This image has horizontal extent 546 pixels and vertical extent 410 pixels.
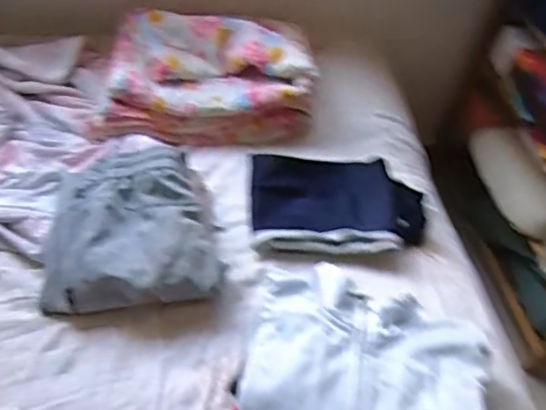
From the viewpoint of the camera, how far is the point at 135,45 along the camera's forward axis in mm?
1289

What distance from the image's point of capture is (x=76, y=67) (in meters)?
1.297

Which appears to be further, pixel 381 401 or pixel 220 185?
pixel 220 185

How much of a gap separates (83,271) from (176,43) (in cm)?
60.2

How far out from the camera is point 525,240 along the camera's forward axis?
5.034 ft

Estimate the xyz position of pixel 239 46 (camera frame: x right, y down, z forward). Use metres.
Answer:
(-0.071, -0.336, 1.242)

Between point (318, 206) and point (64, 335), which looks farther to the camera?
point (318, 206)

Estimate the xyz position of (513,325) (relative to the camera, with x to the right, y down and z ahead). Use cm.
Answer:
(59.7, 29.5, 157.6)

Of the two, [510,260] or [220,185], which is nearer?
[220,185]

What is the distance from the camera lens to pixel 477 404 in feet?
2.746

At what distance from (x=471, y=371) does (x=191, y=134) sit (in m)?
0.671

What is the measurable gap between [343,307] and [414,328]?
107mm

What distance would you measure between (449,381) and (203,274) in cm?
38.0

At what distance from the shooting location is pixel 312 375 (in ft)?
2.731

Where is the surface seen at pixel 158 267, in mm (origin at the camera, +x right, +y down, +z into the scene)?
(-177, 95, 922)

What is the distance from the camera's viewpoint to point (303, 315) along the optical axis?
0.900 meters

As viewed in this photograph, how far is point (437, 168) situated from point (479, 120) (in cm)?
24.5

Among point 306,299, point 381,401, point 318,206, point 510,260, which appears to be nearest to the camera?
point 381,401

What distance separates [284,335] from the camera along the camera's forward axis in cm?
89.6

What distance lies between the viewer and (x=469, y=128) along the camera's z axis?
188.9 centimetres

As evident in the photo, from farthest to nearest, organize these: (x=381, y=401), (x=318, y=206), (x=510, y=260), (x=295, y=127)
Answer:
(x=510, y=260) → (x=295, y=127) → (x=318, y=206) → (x=381, y=401)

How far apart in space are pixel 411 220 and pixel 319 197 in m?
0.172

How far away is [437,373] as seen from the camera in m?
0.868
